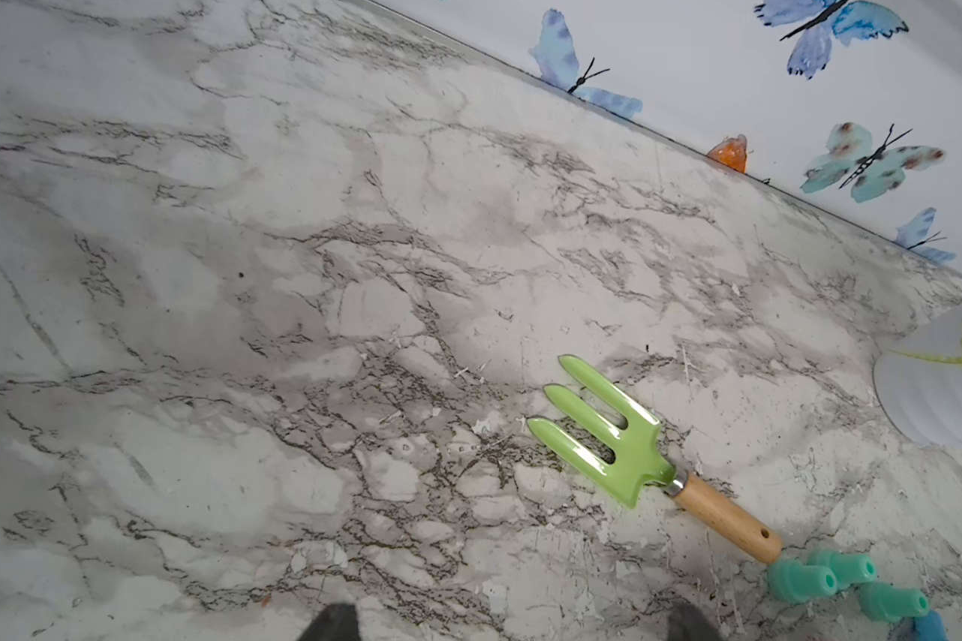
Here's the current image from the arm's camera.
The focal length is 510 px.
[request] In 3D, how far are the fingertips from the green garden fork? Report lengths in mm. Reply in plain English.
[reply] 270 mm away.
